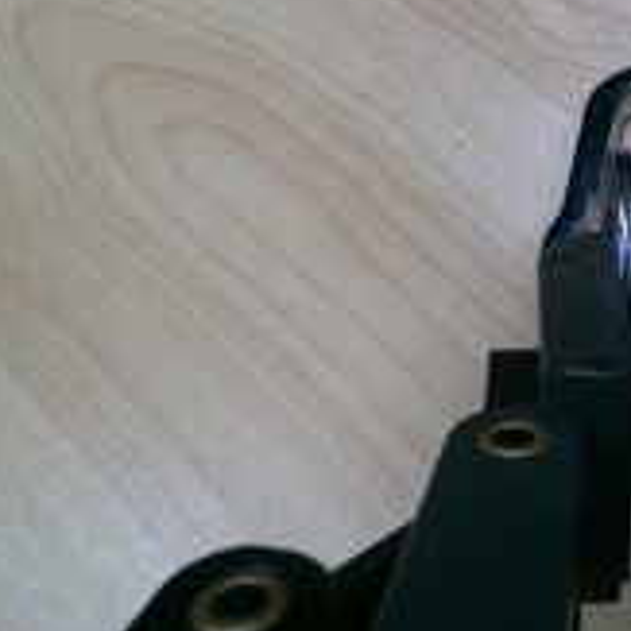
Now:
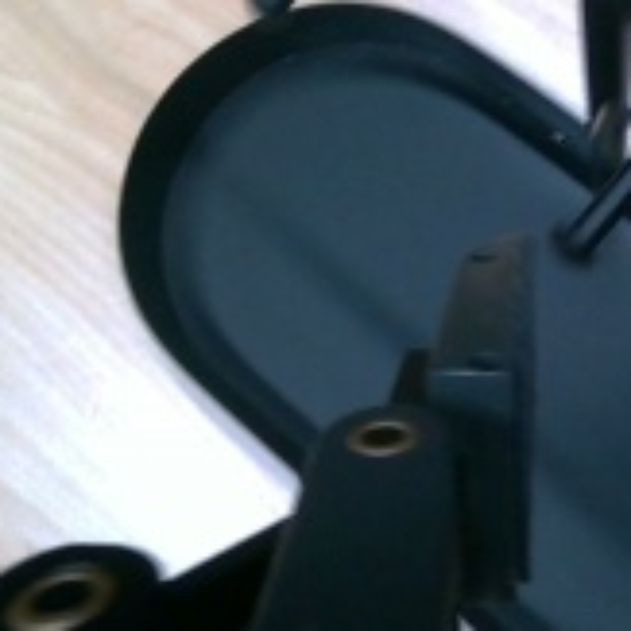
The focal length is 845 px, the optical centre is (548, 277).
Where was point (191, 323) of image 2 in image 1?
out of view
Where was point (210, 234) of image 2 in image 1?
out of view
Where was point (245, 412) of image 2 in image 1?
out of view
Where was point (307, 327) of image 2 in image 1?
out of view
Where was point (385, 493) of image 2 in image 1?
on the gripper
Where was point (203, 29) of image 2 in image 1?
out of view
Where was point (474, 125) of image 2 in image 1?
out of view
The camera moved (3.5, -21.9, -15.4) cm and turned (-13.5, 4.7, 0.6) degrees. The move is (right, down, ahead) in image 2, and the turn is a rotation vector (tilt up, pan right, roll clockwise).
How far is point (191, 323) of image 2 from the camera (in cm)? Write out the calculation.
Same point in image 1: out of view, so can't triangulate
Depth by eye ≈ 31.9 cm
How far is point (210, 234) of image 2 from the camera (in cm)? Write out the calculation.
Same point in image 1: out of view, so can't triangulate
Depth by eye ≈ 32.6 cm
